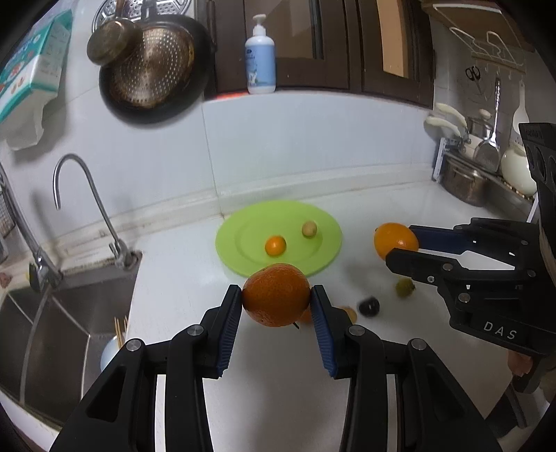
Which one is less deep in the scene, the dark fruit seen at (x=368, y=306) or the small orange fruit seen at (x=275, y=246)?
=> the dark fruit
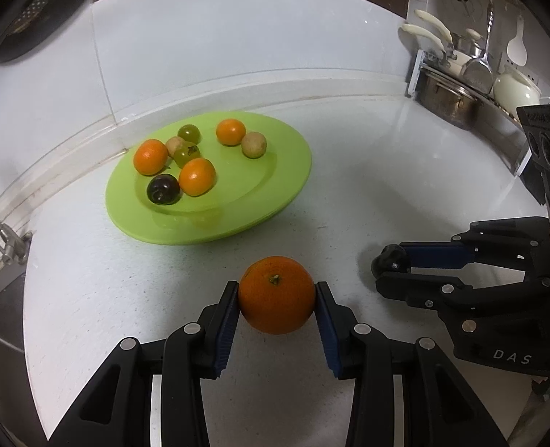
Which one is less deep in the scene, the point at (x=416, y=304) or the lime-green plate seen at (x=279, y=188)?
=> the point at (x=416, y=304)
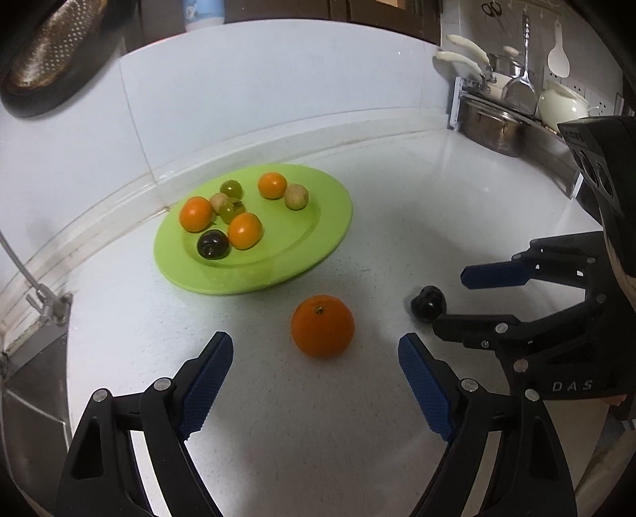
Which one is less deep in the scene, the plum seen at (x=428, y=303) or the green plate seen at (x=318, y=255)?
=> the plum
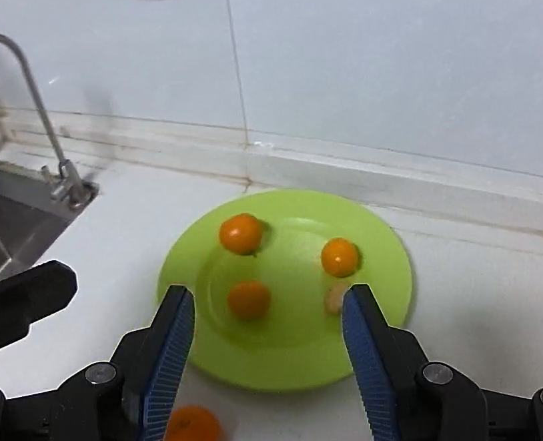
Which one is less deep in the scene, the point at (x=436, y=178) or the loose mandarin seen at (x=193, y=430)?
=> the loose mandarin seen at (x=193, y=430)
